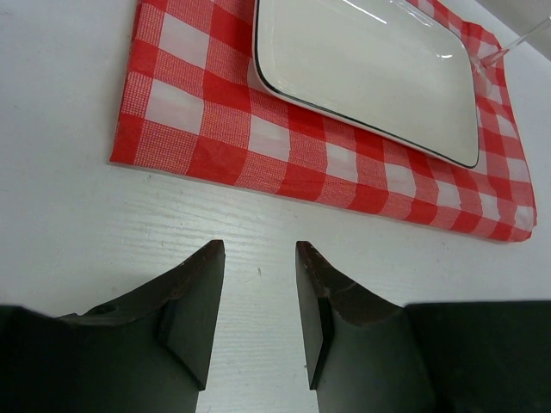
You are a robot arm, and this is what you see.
Is the white plate located at <374, 64> within a radius of 0.5 m around the gripper fingertips?
Options: No | Yes
Answer:
Yes
